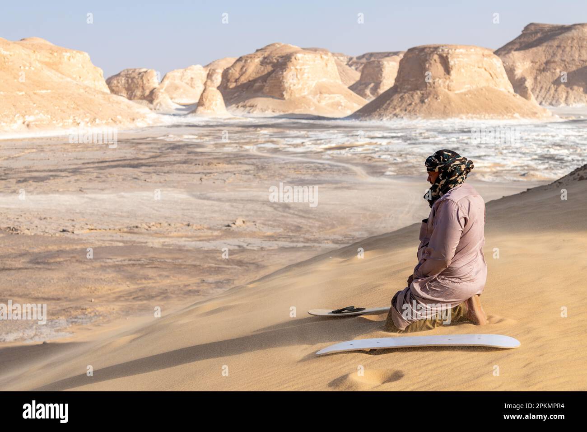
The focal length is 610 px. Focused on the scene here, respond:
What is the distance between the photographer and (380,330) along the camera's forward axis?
13.8 ft

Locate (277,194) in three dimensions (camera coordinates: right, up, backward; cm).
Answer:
(-43, 59, -1633)

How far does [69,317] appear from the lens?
725 cm

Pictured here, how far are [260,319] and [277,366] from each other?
4.57 ft

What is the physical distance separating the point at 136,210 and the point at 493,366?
11.5 metres

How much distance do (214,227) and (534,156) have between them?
16717 mm

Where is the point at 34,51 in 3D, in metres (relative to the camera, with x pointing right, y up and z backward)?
(-23.00, 14.64, -54.06)

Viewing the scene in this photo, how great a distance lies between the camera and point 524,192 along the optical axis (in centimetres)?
1189

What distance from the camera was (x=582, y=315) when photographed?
4.04 metres

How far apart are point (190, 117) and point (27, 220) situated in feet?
162

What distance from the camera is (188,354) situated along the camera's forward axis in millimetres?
4828

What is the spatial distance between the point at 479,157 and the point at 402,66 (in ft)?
121

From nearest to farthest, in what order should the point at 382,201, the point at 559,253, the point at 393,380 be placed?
the point at 393,380 → the point at 559,253 → the point at 382,201

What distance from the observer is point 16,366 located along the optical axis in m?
5.91

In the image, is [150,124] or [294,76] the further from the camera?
[294,76]

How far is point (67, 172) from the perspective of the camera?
2077 cm

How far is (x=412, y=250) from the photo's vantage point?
292 inches

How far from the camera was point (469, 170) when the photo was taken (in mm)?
3734

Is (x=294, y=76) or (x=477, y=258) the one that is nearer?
(x=477, y=258)

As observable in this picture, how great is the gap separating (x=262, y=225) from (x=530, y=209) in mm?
5230

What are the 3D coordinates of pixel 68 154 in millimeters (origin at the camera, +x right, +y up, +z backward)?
(-10049, 2752, -27125)
